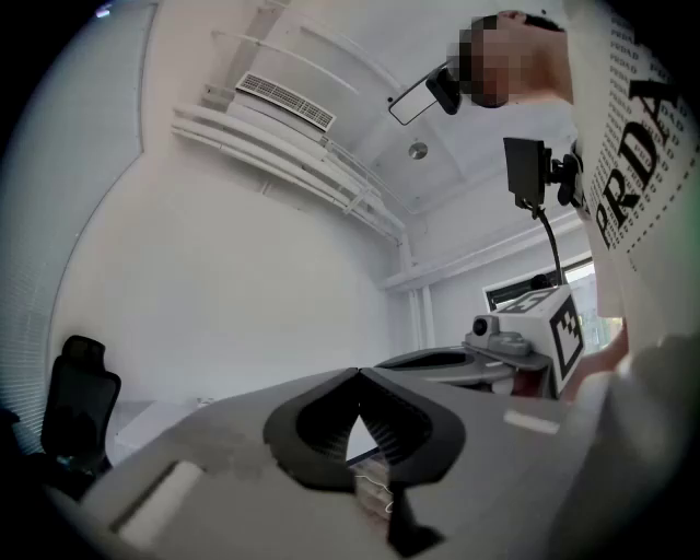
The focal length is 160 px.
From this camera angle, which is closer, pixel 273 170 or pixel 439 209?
pixel 273 170

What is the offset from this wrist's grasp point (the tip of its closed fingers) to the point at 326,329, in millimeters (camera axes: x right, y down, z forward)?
(-269, 439, 1519)

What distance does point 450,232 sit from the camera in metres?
2.057

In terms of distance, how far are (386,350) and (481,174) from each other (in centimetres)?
291.5

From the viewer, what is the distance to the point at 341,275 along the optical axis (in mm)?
1962

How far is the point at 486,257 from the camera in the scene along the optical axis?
1.542 meters

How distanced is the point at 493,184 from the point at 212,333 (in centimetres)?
359.8

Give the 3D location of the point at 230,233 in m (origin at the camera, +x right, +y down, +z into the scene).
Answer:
(-1.125, -0.444, 1.291)

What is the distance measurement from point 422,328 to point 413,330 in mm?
118

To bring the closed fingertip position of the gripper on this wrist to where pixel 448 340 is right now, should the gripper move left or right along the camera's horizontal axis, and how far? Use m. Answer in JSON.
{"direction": "right", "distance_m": 1.181}

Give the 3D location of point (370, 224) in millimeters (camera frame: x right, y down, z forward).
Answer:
(247, -780, 2185)

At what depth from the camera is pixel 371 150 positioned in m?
1.821

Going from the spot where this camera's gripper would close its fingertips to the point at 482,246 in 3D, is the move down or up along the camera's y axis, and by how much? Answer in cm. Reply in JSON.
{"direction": "up", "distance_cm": 41.6}

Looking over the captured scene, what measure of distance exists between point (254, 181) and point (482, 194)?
9.729 feet

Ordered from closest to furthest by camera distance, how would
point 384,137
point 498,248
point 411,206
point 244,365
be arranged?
point 244,365 → point 498,248 → point 384,137 → point 411,206

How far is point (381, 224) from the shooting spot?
220.2 cm

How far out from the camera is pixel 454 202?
2.086 metres

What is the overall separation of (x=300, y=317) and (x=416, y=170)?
8.156ft

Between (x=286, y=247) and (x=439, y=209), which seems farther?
(x=439, y=209)

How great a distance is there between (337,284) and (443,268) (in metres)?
1.240

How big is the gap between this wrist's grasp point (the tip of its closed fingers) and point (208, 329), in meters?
1.455

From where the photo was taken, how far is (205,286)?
41.97 inches

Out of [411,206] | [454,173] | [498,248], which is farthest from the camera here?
[411,206]

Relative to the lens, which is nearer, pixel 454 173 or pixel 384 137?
pixel 384 137

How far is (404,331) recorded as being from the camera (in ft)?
7.452

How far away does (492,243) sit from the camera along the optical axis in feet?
4.488

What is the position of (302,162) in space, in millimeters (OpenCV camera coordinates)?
(-519, -1245, 1465)
